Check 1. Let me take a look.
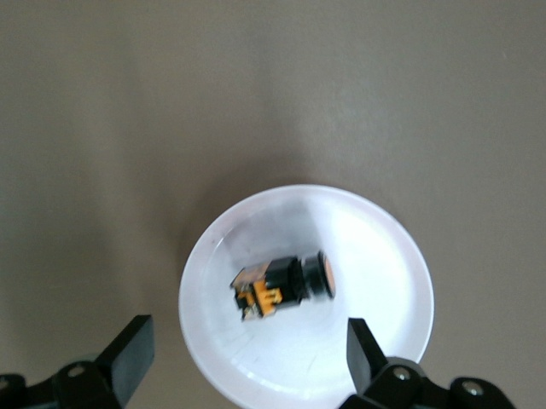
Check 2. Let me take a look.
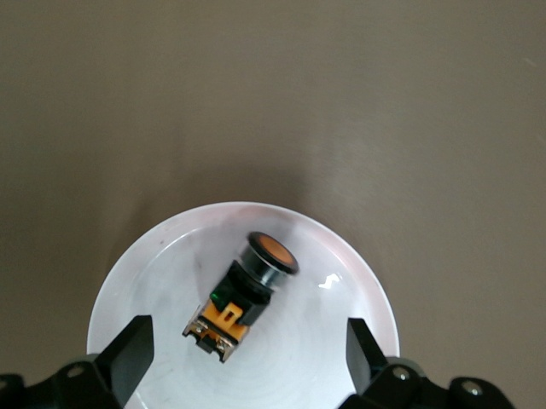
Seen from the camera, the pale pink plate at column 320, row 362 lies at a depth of 21.1 cm.
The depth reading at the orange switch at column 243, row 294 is 17.8 cm.
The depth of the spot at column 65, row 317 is 21.7 cm.
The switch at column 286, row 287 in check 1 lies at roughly 21.9 cm from the camera.
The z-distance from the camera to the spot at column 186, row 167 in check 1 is 25.0 cm.
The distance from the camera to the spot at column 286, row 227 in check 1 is 24.7 cm.
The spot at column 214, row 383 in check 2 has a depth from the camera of 21.3 cm.
